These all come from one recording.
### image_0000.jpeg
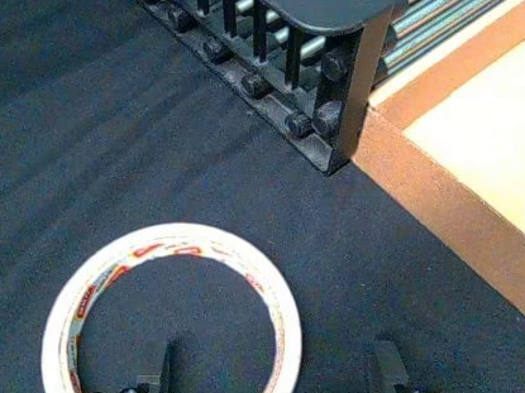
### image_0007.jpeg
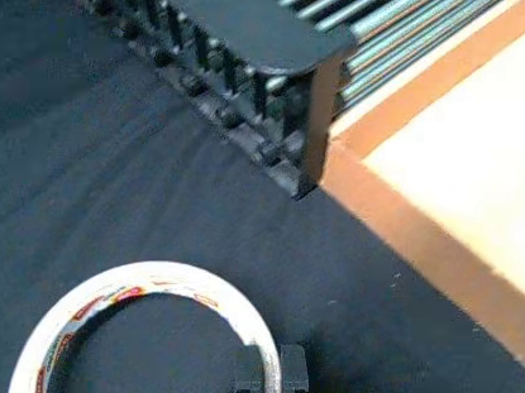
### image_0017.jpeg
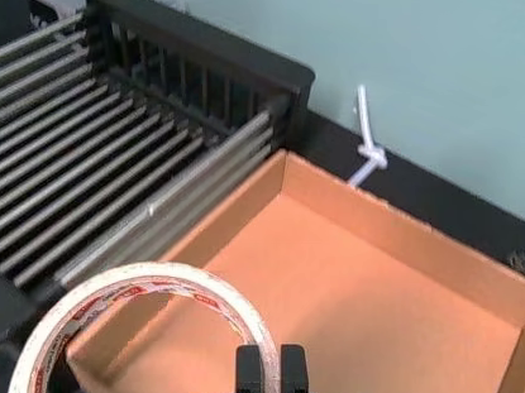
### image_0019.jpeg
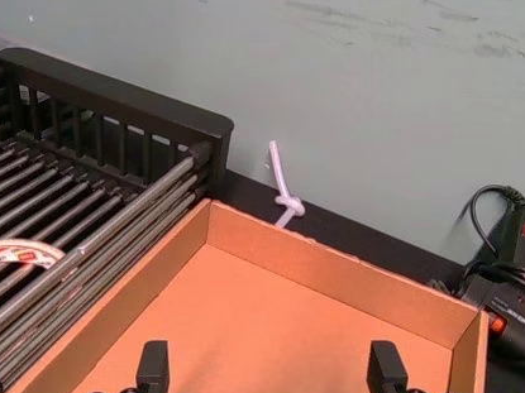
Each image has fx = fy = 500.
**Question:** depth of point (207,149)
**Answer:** 333 millimetres

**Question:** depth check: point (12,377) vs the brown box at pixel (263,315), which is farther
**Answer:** the brown box at pixel (263,315)

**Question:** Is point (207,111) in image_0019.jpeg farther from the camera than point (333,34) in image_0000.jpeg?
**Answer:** yes

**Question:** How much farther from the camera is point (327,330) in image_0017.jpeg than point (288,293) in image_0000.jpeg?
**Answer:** 121 millimetres

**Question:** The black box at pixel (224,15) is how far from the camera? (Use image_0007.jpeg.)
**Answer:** 181 millimetres

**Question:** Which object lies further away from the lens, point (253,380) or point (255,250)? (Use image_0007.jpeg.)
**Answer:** point (255,250)

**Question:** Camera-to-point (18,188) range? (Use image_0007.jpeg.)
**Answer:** 244 millimetres

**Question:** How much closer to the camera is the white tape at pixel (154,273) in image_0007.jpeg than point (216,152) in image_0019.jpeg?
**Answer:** 140 millimetres

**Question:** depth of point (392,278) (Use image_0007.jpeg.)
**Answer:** 215 millimetres

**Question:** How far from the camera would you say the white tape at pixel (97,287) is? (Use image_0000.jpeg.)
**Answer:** 190 millimetres

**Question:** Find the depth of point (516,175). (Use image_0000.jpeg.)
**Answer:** 222 millimetres

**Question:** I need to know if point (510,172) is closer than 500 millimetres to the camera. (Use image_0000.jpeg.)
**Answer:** yes

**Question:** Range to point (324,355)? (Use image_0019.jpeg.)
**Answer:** 308 millimetres

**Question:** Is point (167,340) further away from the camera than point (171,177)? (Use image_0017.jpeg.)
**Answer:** no

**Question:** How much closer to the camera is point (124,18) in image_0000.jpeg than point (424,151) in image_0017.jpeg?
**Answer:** 130 millimetres

